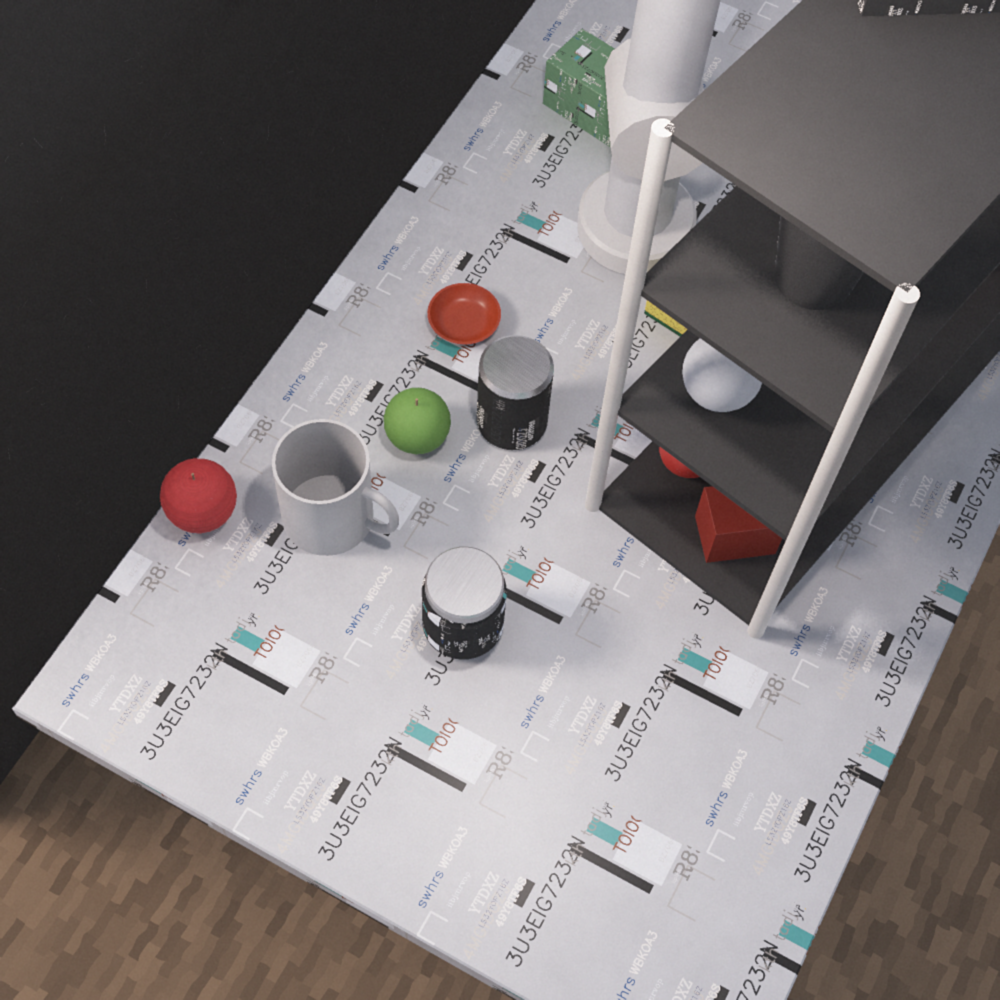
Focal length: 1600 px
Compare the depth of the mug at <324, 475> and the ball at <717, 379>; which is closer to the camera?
ball
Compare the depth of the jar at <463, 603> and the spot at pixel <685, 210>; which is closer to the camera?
jar at <463, 603>
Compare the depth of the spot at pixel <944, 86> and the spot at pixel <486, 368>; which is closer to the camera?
spot at pixel <944, 86>
